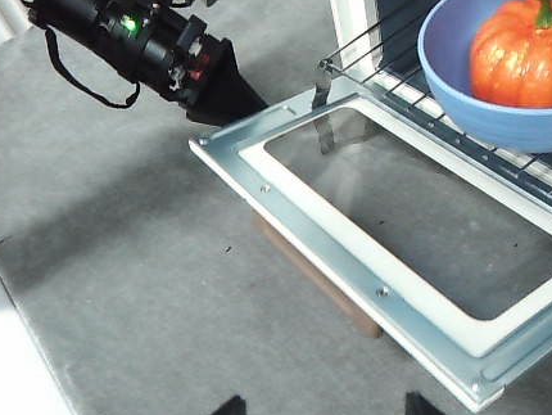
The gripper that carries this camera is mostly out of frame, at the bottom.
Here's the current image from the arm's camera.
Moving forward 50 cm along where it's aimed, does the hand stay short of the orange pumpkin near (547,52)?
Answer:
no
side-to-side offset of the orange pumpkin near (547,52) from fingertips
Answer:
right 4.7 in
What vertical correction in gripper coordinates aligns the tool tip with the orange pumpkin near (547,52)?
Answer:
up 2.8 in
